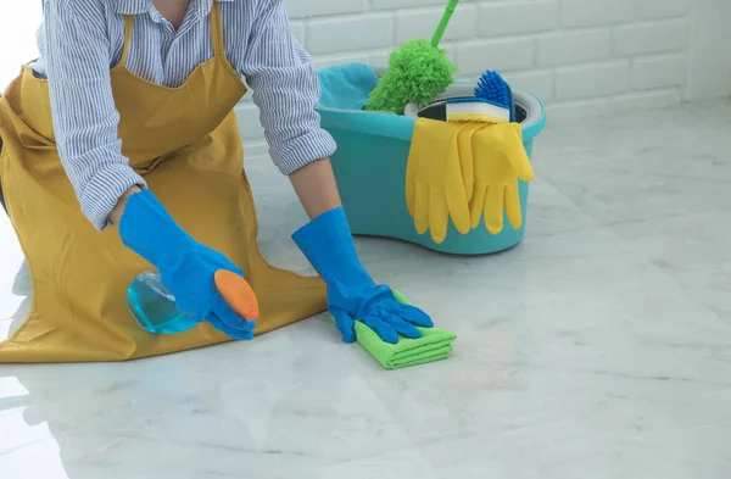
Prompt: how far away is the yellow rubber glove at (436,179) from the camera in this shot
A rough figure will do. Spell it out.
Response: two hundred eighty-four centimetres

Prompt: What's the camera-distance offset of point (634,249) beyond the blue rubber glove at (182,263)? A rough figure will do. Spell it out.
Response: fifty-seven centimetres

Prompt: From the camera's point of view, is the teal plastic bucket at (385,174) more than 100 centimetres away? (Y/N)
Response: Y

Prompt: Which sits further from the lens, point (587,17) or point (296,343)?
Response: point (587,17)

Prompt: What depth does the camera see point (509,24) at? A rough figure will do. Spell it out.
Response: three hundred sixty centimetres

